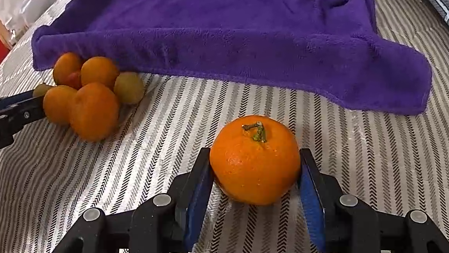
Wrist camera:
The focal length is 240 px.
Question: will need to grip the tangerine, how wide is it
Answer: ~4.0 cm

Question: Guess how far the tangerine is from the lens.
Answer: ~9.5 cm

